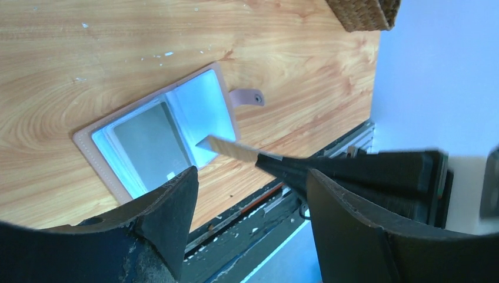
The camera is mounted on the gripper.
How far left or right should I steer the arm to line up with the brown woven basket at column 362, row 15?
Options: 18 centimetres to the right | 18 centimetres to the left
18 centimetres to the right
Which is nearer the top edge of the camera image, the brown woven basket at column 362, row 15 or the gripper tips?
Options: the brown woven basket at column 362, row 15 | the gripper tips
the brown woven basket at column 362, row 15
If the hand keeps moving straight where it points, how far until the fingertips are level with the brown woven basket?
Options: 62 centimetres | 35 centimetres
35 centimetres
